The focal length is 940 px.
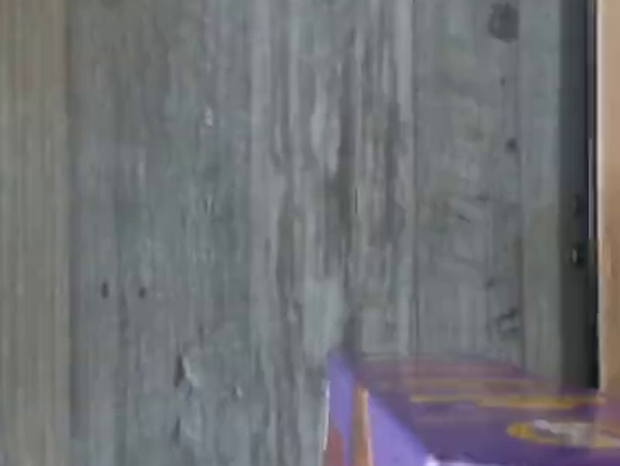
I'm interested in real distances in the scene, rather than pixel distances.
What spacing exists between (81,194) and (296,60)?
0.11m

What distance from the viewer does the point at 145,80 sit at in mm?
426

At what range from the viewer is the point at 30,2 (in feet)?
1.41

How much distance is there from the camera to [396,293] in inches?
16.55

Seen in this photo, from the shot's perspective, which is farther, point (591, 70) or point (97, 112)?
point (97, 112)

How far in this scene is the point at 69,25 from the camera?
1.403 feet

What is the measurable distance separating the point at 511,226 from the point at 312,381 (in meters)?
0.11

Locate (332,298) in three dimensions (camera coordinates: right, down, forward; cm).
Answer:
(1.0, 2.9, 42.0)

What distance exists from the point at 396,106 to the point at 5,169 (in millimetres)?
178

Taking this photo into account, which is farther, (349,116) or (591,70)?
(349,116)

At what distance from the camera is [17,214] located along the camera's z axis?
1.390 feet

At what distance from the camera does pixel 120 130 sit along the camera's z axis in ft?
1.39

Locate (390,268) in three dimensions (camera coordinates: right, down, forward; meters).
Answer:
(0.036, 0.016, 0.421)

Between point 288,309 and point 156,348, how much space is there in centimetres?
6.2

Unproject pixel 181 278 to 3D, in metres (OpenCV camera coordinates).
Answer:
(-0.058, 0.020, 0.421)

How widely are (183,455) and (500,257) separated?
16.7cm

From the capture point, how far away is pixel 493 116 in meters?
0.42

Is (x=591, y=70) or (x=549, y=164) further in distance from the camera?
(x=549, y=164)

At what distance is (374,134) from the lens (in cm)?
42.4

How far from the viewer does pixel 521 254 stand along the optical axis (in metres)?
0.42

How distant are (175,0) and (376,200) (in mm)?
128
